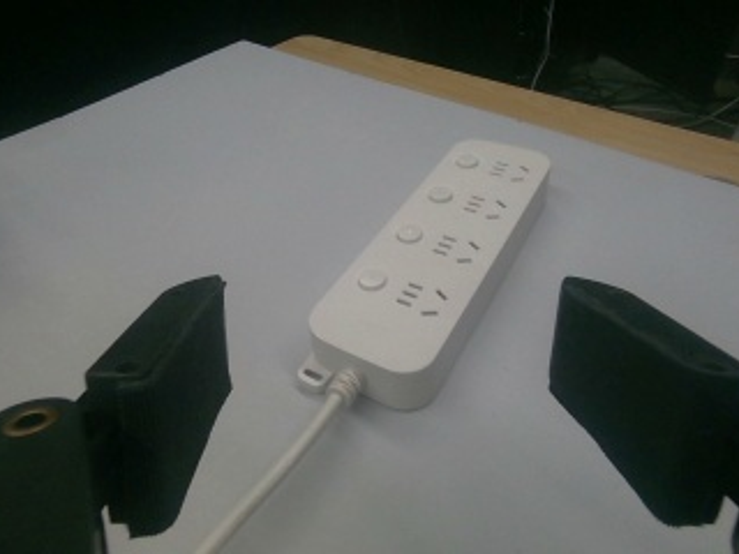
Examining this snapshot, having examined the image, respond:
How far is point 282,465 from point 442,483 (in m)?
0.069

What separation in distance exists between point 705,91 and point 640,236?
1669 millimetres

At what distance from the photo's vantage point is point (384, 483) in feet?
0.719

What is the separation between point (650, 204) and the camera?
0.351m

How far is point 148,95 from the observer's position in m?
0.544

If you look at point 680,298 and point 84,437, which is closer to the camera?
point 84,437

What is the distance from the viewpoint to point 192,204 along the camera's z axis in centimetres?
38.4

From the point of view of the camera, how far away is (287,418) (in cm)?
24.4

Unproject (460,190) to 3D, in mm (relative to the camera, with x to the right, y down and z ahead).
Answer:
(56, -54, 320)

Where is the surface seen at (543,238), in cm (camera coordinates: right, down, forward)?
(11.1, -2.5, 33.2)

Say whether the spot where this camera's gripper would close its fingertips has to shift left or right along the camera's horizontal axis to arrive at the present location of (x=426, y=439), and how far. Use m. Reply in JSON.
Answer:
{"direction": "right", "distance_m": 0.025}

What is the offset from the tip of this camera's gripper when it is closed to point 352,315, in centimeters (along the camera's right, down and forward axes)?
(-1.0, 1.2, 13.7)

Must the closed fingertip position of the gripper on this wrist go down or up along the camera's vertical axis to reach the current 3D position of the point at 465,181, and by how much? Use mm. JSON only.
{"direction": "up", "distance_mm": 68}

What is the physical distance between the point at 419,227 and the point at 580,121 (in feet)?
0.887

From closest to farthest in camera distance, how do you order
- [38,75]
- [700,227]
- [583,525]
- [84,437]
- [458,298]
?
[84,437]
[583,525]
[458,298]
[700,227]
[38,75]

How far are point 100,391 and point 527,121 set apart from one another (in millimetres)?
481

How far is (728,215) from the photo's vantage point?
33.8 cm

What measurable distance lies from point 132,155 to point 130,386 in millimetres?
442

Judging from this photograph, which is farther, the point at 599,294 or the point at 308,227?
the point at 308,227

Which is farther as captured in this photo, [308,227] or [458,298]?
[308,227]

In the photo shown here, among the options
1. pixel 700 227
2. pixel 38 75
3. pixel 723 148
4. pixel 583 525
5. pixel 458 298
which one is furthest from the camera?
pixel 38 75

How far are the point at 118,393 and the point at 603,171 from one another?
0.388 meters

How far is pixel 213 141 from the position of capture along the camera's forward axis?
45.4cm

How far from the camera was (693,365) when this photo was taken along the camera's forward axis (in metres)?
0.070

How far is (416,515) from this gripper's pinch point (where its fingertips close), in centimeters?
13.5

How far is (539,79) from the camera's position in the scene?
1.903 metres

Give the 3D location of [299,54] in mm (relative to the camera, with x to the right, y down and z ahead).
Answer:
(-91, -286, 638)
